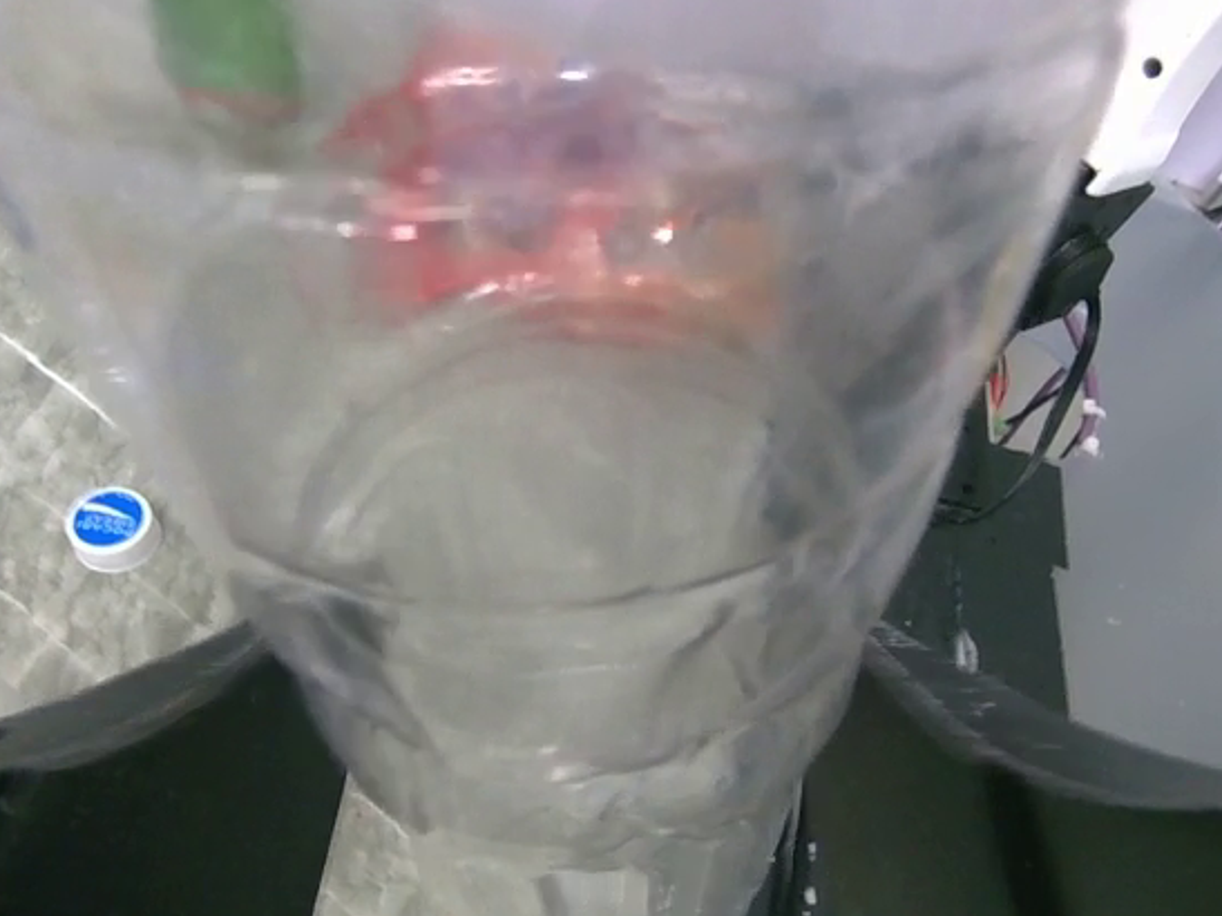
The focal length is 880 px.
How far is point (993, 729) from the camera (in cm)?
8.2
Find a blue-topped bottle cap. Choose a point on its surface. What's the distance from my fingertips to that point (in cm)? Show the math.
Where the fingertips would meet: at (576, 590), depth ≈ 14.9 cm
Blue-topped bottle cap: at (115, 535), depth ≈ 32.6 cm
Ahead = object depth − fingertip depth = 32.6 − 14.9 = 17.7 cm
Right of the fingertips ≈ -18.0 cm
Down from the fingertips ≈ 0.1 cm
Straight-line distance = √(ahead² + right² + down²) = √(17.7² + (-18.0)² + 0.1²) = 25.2 cm
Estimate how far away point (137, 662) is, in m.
0.317
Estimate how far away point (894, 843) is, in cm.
9.0
